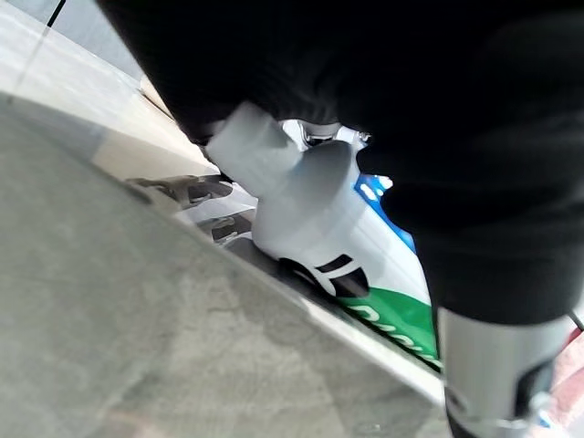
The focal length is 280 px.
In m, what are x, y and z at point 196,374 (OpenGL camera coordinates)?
(-0.038, -0.052, -0.106)

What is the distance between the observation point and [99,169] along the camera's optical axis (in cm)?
11.2

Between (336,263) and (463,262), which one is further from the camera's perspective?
(336,263)

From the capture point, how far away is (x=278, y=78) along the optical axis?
2.49 inches

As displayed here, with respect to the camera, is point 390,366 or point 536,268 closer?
point 536,268

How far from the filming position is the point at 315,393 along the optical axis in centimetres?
11.7

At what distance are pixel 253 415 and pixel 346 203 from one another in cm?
9.2

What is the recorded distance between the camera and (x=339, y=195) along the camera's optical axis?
11.6cm

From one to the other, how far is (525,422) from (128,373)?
0.127 m

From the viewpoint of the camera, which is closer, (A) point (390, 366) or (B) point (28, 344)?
(B) point (28, 344)

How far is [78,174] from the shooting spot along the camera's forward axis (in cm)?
10.1

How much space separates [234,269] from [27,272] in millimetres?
65

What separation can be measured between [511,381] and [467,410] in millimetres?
19

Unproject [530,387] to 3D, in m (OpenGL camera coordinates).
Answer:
(0.064, -0.042, -0.077)

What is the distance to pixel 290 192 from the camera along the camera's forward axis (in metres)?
0.116

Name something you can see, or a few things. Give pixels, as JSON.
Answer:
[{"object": "white cap", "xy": [273, 173]}]

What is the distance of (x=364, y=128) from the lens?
62 mm

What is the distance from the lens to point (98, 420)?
95 mm
